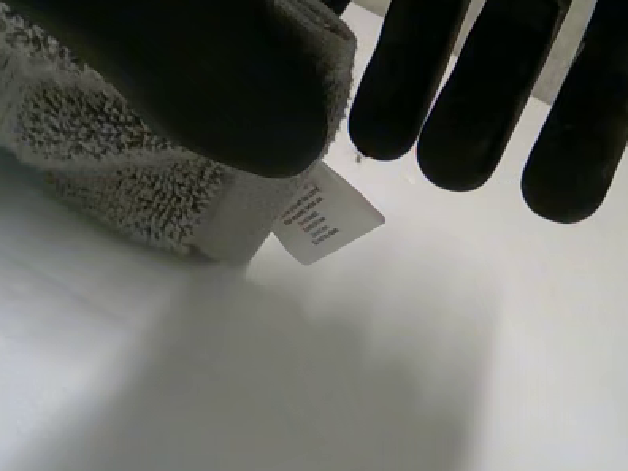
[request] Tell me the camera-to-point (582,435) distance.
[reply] 21.2 cm
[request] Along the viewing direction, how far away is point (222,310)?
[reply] 19.3 cm
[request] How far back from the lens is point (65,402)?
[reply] 15.1 cm
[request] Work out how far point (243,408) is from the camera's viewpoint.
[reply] 16.7 cm
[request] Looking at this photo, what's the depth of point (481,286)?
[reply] 26.1 cm
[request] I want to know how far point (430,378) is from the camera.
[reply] 20.4 cm
